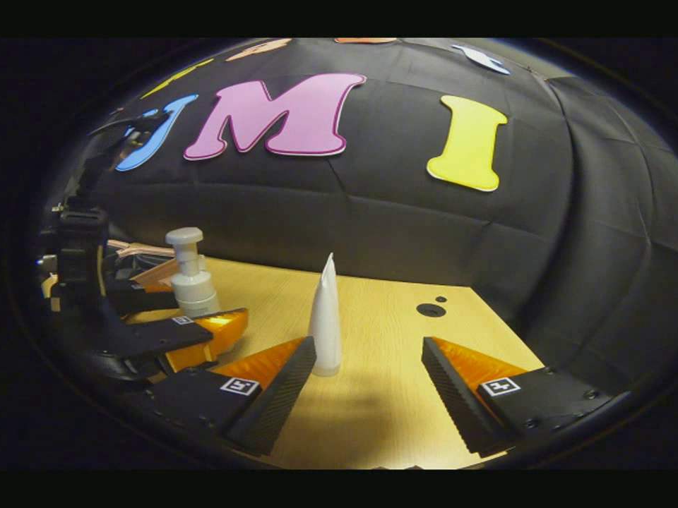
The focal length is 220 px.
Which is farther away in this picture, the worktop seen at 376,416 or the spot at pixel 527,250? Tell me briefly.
The spot at pixel 527,250 is deeper.
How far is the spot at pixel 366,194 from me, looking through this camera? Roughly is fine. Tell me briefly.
Somewhere near 16 inches.
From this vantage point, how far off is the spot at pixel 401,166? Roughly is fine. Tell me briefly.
15 inches.
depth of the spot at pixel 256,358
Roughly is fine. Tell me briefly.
Somewhere near 4 inches.
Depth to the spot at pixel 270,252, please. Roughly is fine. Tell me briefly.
Close to 19 inches.
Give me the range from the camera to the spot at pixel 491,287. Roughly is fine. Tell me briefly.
Depth: 19 inches.
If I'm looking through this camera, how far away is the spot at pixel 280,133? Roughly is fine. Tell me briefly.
13 inches, roughly.
